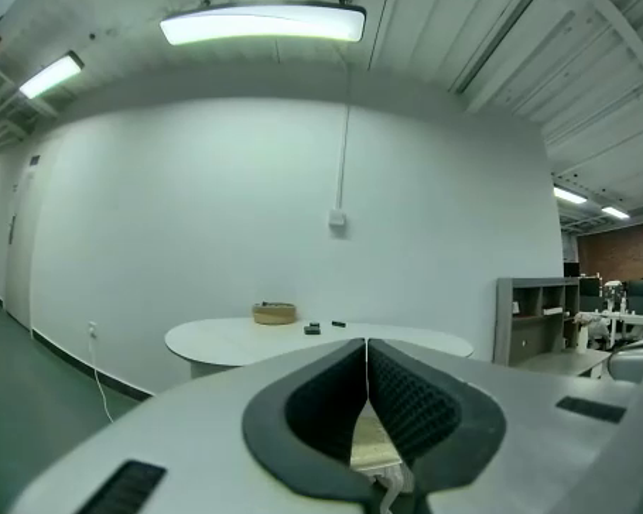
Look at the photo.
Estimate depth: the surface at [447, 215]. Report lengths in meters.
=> 1.236 m
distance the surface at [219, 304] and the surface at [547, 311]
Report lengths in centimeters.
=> 218.0 cm
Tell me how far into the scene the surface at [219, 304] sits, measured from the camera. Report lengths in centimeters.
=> 122.6 cm
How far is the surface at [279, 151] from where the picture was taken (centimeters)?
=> 129.7 cm
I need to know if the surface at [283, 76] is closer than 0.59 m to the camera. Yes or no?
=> no
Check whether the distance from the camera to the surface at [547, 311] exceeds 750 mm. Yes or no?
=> yes
